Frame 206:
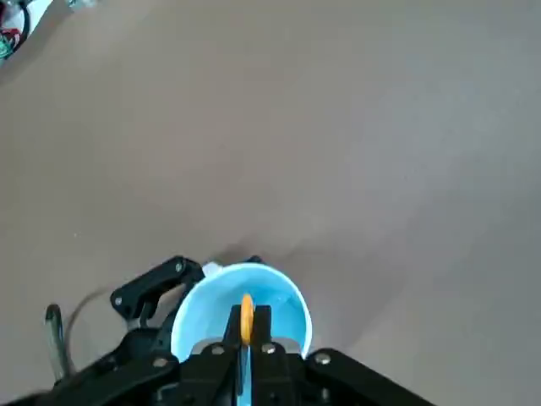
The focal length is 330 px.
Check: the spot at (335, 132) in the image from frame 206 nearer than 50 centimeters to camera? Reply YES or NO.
YES
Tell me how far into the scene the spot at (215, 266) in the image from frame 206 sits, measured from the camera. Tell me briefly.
Estimated at 20.8 centimeters.
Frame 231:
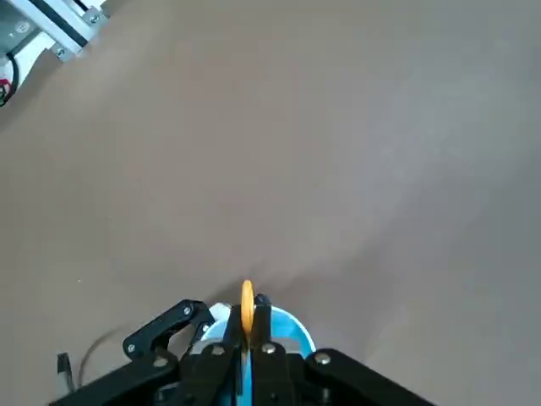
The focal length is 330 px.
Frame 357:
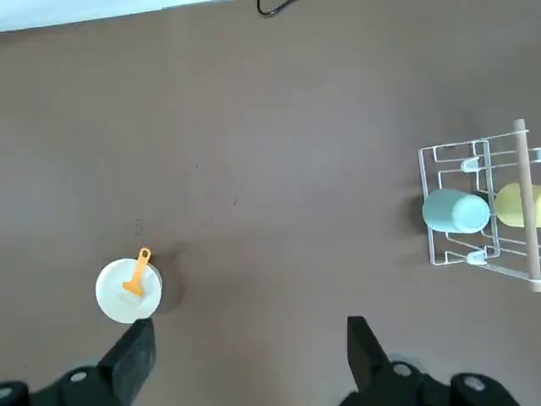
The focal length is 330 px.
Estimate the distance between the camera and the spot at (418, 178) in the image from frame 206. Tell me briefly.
Maybe 25.4 centimeters.
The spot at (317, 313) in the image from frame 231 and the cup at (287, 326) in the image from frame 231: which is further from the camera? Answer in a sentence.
The spot at (317, 313) in the image from frame 231 is the more distant one.
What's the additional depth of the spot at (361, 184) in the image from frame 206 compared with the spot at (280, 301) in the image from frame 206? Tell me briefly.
7.1 centimeters behind.
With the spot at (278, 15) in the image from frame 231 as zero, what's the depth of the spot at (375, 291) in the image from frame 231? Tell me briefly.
Something like -8.1 centimeters.
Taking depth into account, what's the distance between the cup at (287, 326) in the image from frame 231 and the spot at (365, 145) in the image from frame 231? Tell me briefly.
Roughly 17.5 centimeters in a straight line.
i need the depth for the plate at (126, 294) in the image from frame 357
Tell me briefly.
Depth: 62.1 centimeters.
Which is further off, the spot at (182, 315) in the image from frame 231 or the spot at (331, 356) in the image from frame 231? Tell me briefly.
That's the spot at (182, 315) in the image from frame 231.
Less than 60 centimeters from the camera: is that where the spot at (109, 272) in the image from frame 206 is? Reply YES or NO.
YES
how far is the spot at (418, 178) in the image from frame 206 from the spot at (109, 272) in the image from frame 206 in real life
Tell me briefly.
I get 28.4 centimeters.
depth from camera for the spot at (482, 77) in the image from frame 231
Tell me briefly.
Maybe 28.4 centimeters.
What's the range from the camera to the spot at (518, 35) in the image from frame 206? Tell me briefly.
It's about 25.8 centimeters away.
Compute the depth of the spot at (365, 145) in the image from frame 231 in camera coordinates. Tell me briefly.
It's about 29.5 centimeters away.
